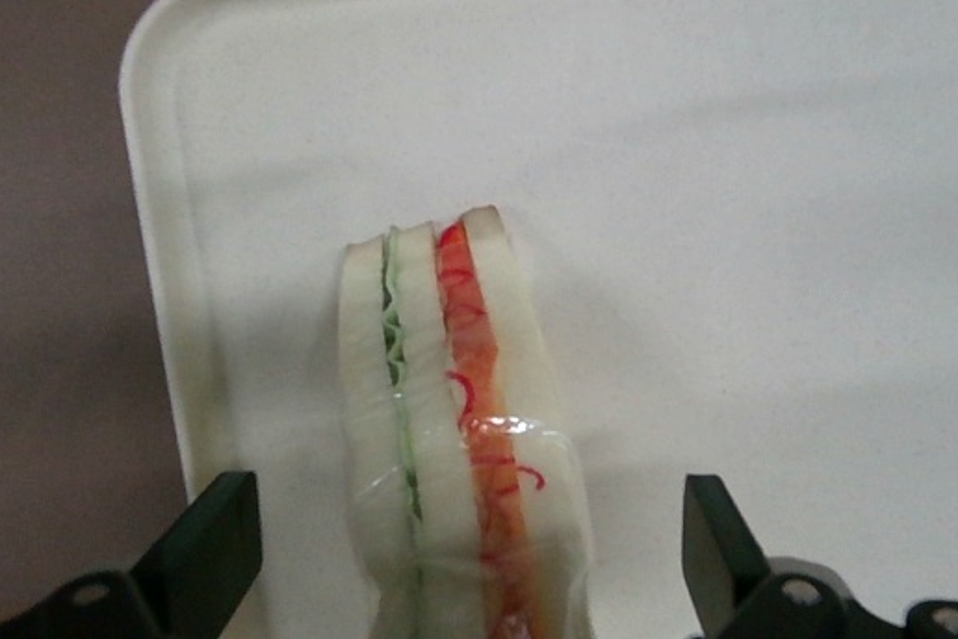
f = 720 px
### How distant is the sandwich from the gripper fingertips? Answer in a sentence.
The distance from the fingertips to the sandwich is 0.9 centimetres.

